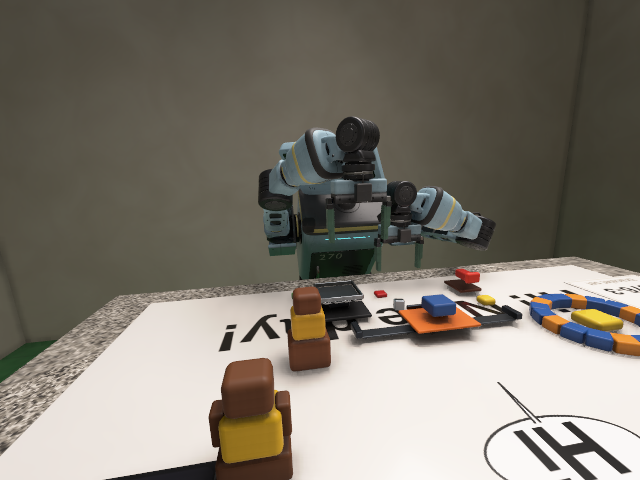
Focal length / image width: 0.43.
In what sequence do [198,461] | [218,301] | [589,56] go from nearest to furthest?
[198,461] < [218,301] < [589,56]

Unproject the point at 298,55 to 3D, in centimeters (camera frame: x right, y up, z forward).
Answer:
(-14.3, 122.8, 192.0)

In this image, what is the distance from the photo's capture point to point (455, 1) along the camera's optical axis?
6.577 feet

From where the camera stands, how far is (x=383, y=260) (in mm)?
2318

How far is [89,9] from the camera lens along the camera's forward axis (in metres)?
1.70

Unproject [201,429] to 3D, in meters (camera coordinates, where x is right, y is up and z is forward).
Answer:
(-0.154, -0.246, 0.374)

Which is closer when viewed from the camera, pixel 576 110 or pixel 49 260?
pixel 49 260

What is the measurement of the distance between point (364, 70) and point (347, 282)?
71.87 inches

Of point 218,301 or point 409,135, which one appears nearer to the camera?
point 218,301

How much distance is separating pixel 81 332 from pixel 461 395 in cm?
77.7

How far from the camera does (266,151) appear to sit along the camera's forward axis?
6.600 ft

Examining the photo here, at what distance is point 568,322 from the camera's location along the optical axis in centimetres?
55.9

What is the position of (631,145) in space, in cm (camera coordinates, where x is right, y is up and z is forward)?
(211.2, 64.1, 195.5)

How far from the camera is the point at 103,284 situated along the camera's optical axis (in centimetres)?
202.2

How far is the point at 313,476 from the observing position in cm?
31.1

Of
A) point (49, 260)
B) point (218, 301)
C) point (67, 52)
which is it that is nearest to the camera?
point (218, 301)

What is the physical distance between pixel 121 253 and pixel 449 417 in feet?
7.36

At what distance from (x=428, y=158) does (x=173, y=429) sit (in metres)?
2.27

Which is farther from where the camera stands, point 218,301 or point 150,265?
point 150,265

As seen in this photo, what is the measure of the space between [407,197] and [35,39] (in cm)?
235.8

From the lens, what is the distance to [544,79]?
2.22 meters

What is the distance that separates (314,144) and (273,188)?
184 millimetres

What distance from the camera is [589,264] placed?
98.9cm
